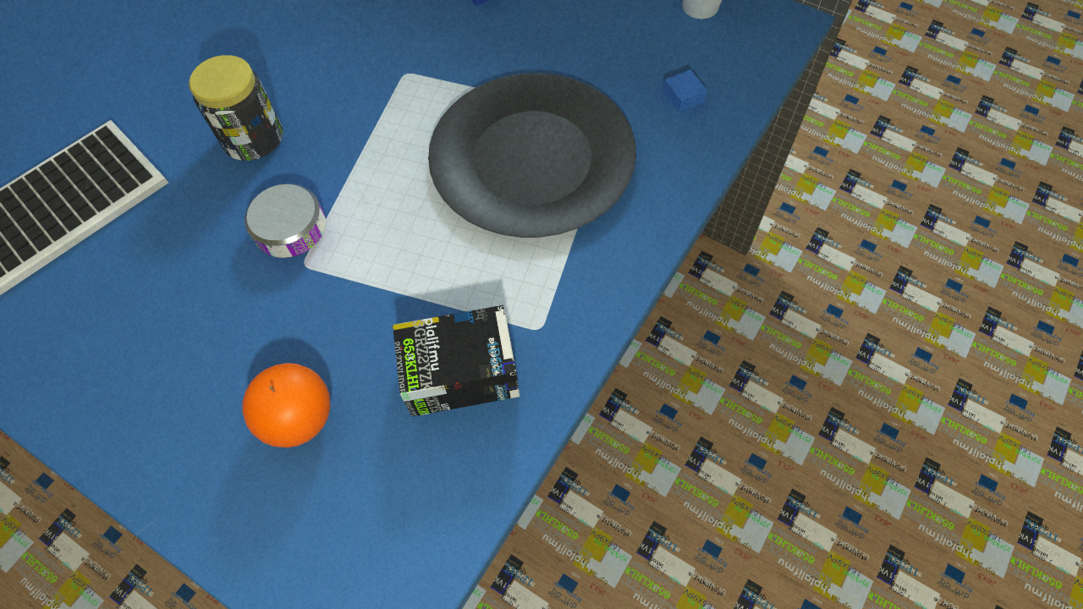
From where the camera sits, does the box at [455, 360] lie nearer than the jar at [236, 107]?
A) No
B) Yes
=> B
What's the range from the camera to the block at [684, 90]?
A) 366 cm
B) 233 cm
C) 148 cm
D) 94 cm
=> D
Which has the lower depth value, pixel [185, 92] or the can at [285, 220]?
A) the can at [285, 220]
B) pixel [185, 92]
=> A
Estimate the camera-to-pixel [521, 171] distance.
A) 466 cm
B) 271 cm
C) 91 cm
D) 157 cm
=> C
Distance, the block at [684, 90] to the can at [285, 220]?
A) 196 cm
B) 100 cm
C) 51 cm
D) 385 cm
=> C
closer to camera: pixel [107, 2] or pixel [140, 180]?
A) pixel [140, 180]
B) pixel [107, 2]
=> A
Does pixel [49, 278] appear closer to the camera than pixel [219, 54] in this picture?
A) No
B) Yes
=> B
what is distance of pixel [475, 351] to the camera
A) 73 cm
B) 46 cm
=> A
